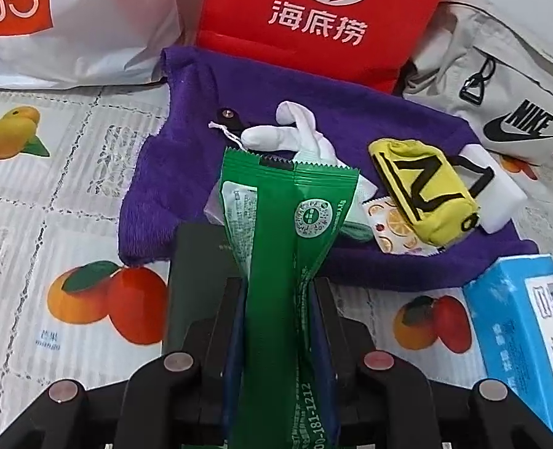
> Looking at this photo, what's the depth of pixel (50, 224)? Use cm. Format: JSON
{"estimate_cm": 23.5}
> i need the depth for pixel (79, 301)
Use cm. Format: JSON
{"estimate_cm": 21.5}
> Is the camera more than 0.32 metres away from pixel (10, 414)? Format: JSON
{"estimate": false}
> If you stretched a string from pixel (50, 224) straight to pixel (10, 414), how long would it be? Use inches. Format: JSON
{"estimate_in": 5.3}
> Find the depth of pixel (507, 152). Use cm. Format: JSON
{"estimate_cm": 45.7}
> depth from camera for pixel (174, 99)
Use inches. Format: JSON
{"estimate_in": 11.6}
